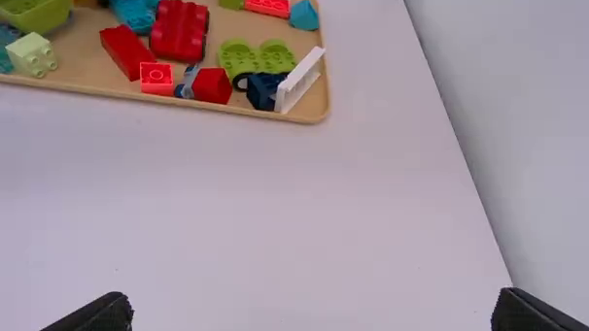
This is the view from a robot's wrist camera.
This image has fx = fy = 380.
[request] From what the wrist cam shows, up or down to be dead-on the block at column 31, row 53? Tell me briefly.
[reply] Looks like up.
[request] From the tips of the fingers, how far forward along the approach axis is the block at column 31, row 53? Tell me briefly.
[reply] 301 millimetres more.
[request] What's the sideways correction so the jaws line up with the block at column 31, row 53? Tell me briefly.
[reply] It comes to 270 millimetres to the left.
